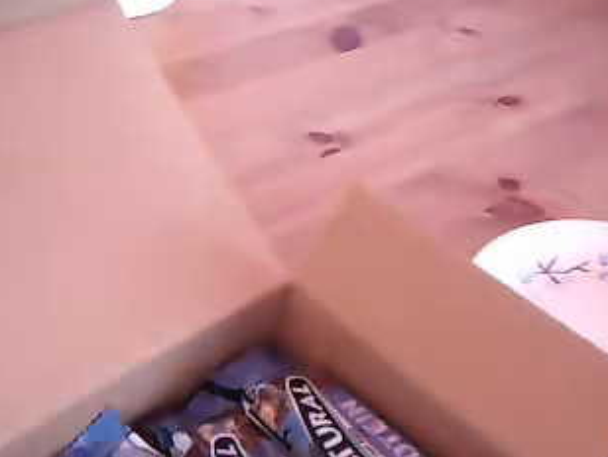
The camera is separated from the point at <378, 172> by 23.2 inches.
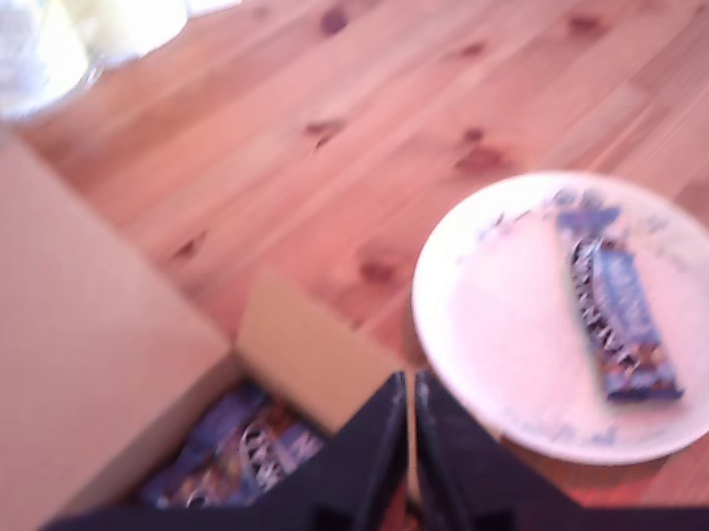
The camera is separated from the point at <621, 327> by 13.7 inches.
